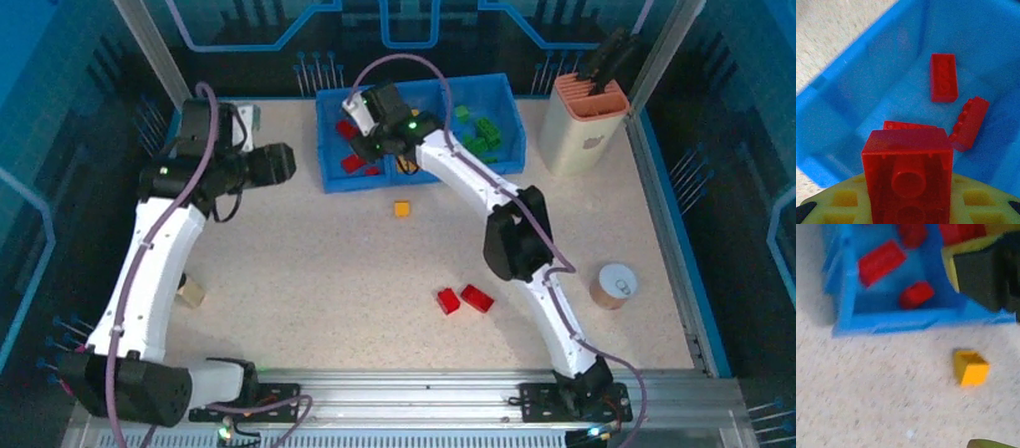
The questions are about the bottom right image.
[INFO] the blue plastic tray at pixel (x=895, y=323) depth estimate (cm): 36.1
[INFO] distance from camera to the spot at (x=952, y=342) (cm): 44.4
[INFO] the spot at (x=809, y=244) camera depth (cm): 40.1
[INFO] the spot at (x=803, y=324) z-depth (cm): 37.2
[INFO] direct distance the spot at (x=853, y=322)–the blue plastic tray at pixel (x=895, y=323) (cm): 4.8
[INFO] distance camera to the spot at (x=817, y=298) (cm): 38.7
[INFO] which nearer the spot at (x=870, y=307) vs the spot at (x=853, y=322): spot at (x=853, y=322)
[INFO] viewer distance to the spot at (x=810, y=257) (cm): 39.7
